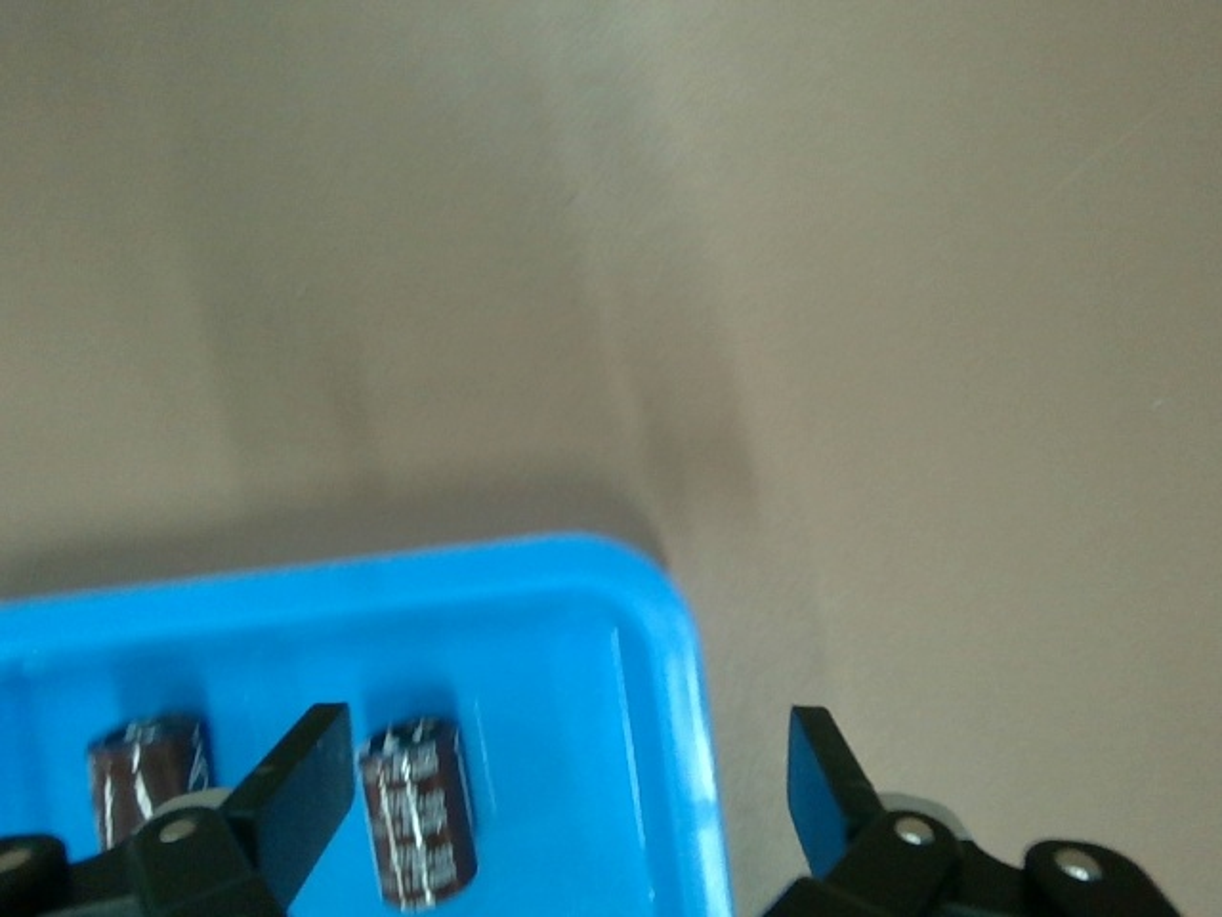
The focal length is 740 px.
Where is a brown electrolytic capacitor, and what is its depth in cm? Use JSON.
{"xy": [413, 778], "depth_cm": 20.7}
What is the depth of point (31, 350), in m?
0.235
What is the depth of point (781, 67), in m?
0.228
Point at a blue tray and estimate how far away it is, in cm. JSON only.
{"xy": [554, 644], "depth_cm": 23.6}
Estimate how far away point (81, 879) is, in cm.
10.1
